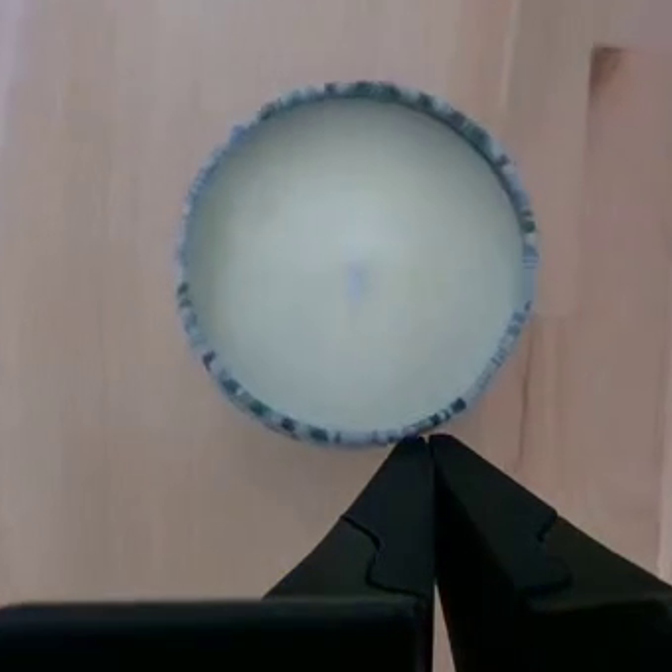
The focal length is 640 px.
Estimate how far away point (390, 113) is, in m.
0.108
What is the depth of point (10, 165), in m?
0.138
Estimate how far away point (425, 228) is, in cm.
11.0
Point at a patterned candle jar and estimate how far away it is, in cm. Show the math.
Pixel: (352, 291)
Edges: (342, 443), (372, 83)
Size in the image = sqrt((372 - 342)^2 + (443 - 83)^2) = 361 px
Physical size ≈ 5.9 cm
Depth = focal length * physical size / size in the image = 640 * 5.9 / 361 = 10.5 cm
